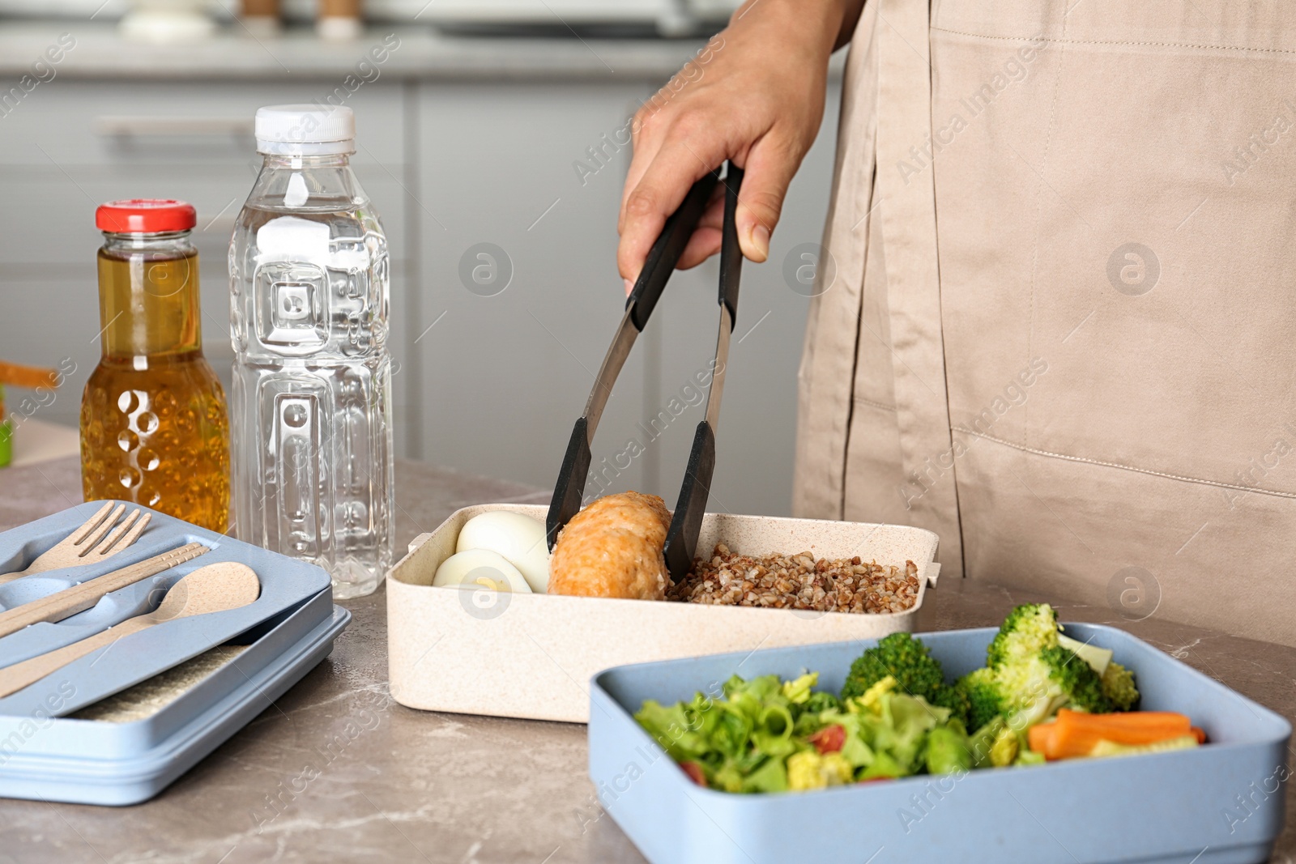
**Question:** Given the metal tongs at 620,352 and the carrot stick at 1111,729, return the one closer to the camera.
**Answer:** the carrot stick

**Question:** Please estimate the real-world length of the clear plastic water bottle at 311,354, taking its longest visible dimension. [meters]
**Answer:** about 0.212 meters

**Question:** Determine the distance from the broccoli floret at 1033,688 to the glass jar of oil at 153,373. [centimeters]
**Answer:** about 39.5 centimeters

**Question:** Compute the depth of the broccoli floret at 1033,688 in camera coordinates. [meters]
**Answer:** about 0.589 meters

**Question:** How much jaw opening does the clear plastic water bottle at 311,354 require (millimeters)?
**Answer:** about 64 millimeters

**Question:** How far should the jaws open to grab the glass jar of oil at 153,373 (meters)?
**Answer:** about 0.052 meters

